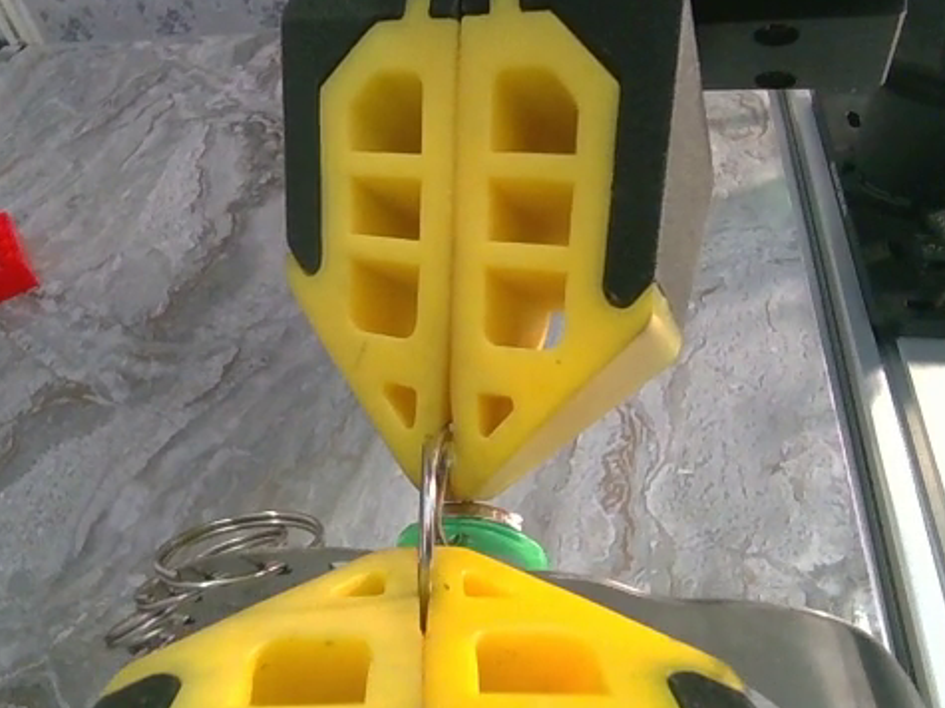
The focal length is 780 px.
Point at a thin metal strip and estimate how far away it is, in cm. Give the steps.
Position in the image: (886, 478)
Edge pixels: (852, 442), (902, 429)
Size in pixels = √((902 - 852)² + (442 - 429)²) = 52 px
Physical size ≈ 1.9 cm
Distance from the camera = focal length × physical size / size in pixels = 780 × 1.9 / 52 = 28.5 cm
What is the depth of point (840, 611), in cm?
25.6
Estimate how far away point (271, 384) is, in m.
0.371
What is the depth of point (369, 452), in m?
0.334
